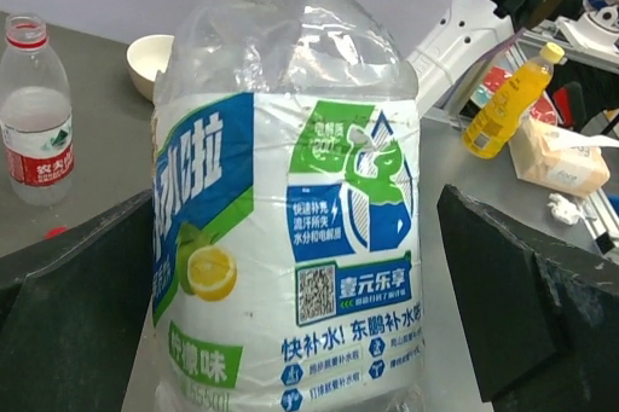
How far forward is the bottle at x=32, y=86, measured from the fingertips along where the gripper points (centimetres)?
21.8 cm
Does reaching the bottle at x=32, y=86 mean moving the hand left or right?
left
